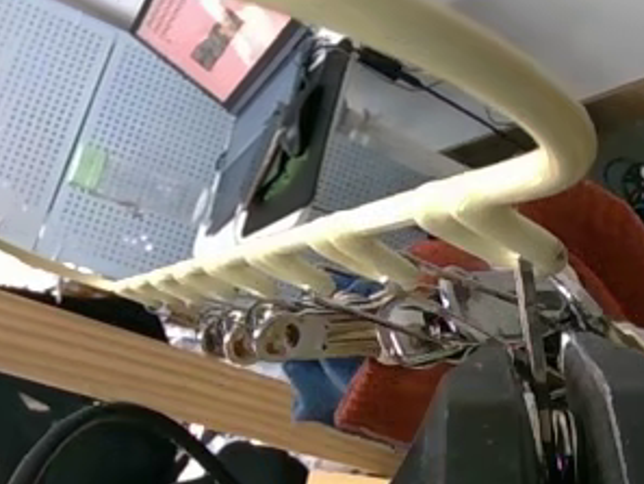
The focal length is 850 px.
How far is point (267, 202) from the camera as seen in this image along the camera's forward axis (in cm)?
121.9

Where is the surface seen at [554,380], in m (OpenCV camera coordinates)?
(0.026, 0.016, 0.094)

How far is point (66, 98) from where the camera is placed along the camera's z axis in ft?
5.375

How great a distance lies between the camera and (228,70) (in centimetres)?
145.7

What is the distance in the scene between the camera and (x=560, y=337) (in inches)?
3.77

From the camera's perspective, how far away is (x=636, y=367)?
8.0 centimetres

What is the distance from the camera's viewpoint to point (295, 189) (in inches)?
44.98

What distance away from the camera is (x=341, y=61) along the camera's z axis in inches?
48.34

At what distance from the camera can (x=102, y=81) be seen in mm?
1661

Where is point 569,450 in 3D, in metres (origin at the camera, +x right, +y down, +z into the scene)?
(0.025, 0.021, 0.082)

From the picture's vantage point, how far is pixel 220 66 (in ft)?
4.783
